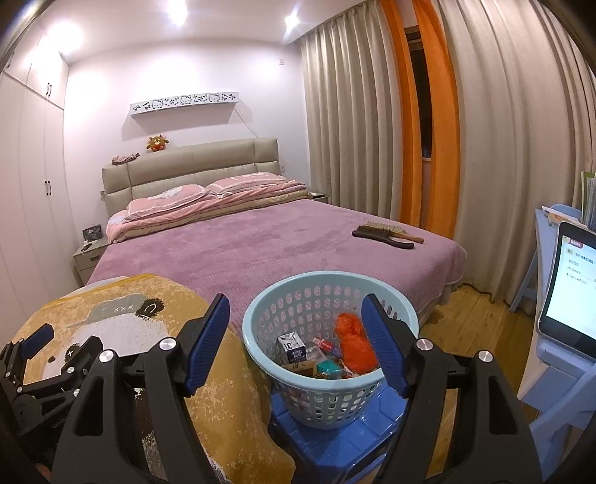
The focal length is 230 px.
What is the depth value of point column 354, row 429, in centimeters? I'd say 34.3 cm.
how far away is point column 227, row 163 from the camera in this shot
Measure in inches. I'd estimate 87.2 in.
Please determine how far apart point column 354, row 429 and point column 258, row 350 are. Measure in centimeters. They're about 30.1 cm apart.
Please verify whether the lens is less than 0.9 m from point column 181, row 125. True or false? False.
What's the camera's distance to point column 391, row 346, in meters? 0.084 m, roughly.
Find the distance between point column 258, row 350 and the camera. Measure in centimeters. I'd say 28.0 cm.
